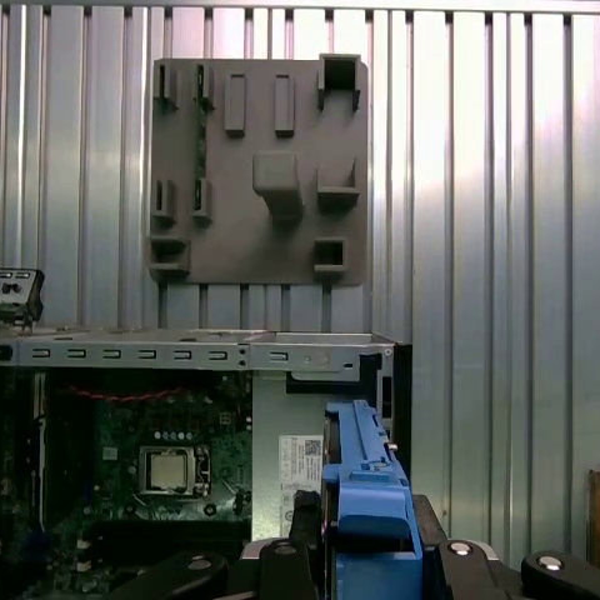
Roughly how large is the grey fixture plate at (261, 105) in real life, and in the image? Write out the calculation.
Real span ≈ 21.3 cm
Edge pixels: (259, 60), (259, 283)
Apparent span = 283 − 60 = 223 px
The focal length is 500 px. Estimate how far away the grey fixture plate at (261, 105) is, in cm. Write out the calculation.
Distance from the camera = focal length × real span / apparent span = 500 × 21.3 / 223 = 47.8 cm
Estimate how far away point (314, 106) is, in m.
0.47
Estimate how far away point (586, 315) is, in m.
0.48
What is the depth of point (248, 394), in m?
0.46
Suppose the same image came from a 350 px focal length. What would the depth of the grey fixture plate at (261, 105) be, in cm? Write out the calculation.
Distance from the camera = focal length × real span / apparent span = 350 × 21.3 / 223 = 33.4 cm
